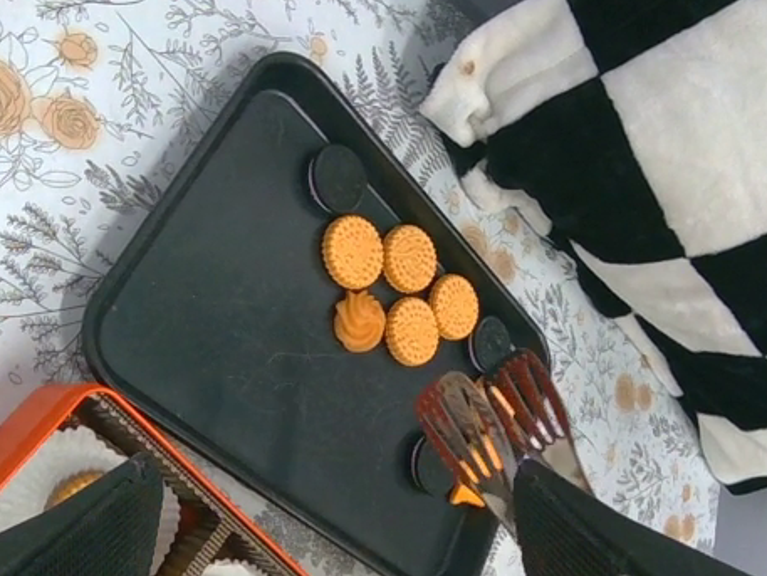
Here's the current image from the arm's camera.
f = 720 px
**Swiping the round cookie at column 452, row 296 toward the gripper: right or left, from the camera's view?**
Left.

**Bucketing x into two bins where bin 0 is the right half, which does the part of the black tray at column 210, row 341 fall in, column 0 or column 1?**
Column 1.

